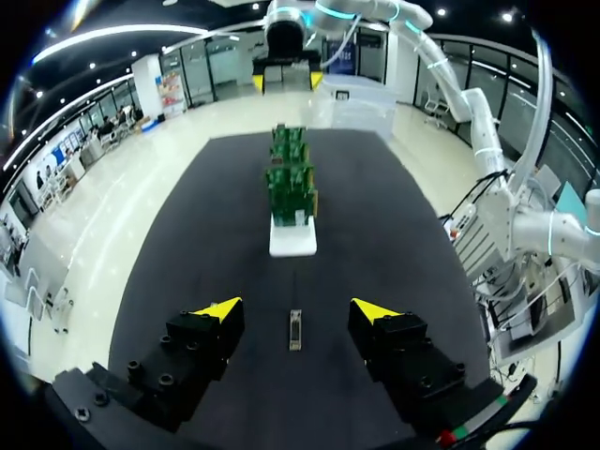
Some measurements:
Q: Which lies at a shorter distance from the camera: the surface at (246,272) or the surface at (259,110)?
A: The surface at (246,272)
Q: Is the surface at (351,72) less than 5.3 feet from the camera?
A: No
Q: Can you tell how far the surface at (244,118) is from the camera?
A: About 9.9 feet
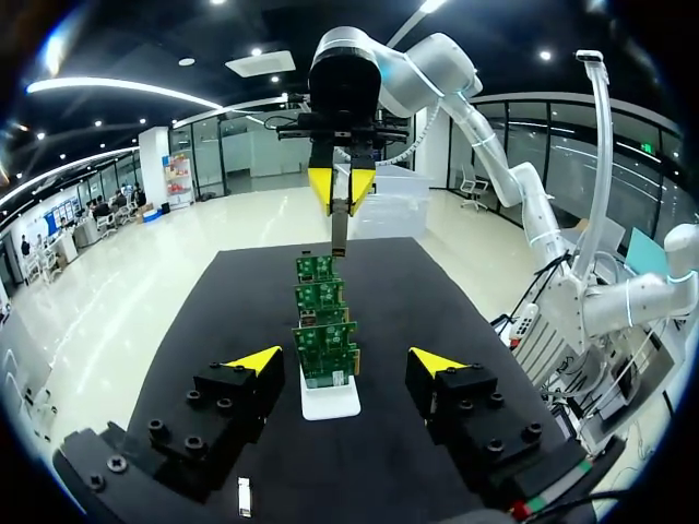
Q: Which lies at a shorter distance from the camera: the surface at (262,181) or the surface at (518,133)?
A: The surface at (518,133)
Q: Is the surface at (294,182) less than 40 feet from the camera?
A: Yes
Q: Can you tell how far the surface at (174,236) is from the camera?
A: About 9.6 feet
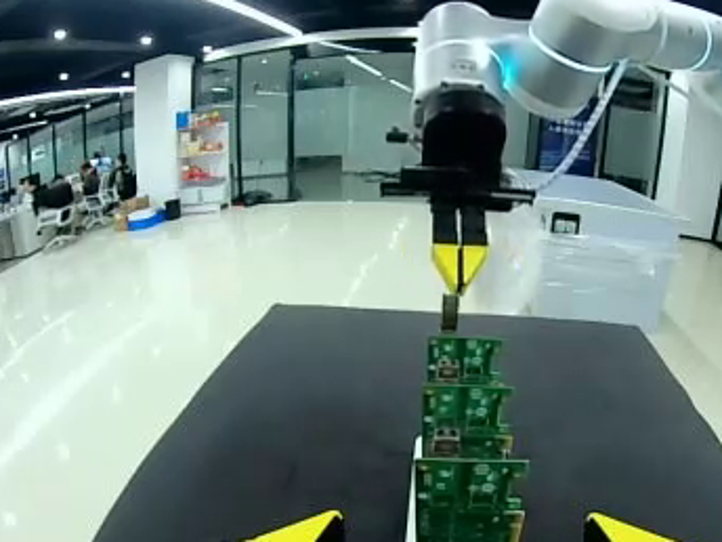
Q: Which lies at a shorter distance from the camera: the surface at (108,417) or the surface at (181,269)?
A: The surface at (108,417)
Q: Is the surface at (200,36) less than 40 feet from the camera?
A: Yes
Q: Can you tell how far the surface at (553,280) is from the camera?
A: About 7.4 feet
